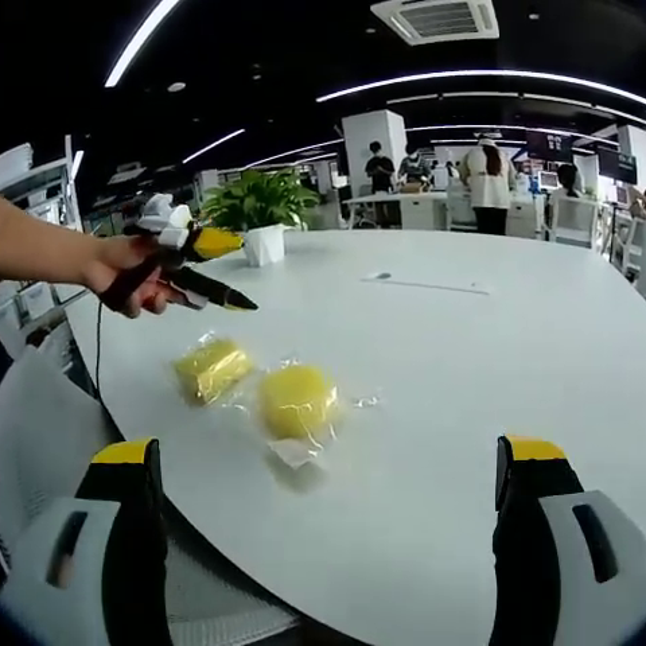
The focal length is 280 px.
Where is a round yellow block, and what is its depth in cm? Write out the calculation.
Position in the image: (298, 403)
Opposite edges: (260, 401), (337, 401)
Apparent span = 337 - 260 = 77 px
True span ≈ 7.8 cm
Depth = focal length * true span / apparent span = 280 * 7.8 / 77 = 28.4 cm
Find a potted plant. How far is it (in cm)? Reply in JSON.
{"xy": [256, 205], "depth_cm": 77.0}
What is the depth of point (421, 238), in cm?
95.9
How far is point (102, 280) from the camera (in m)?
0.25
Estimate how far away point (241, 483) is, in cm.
22.4
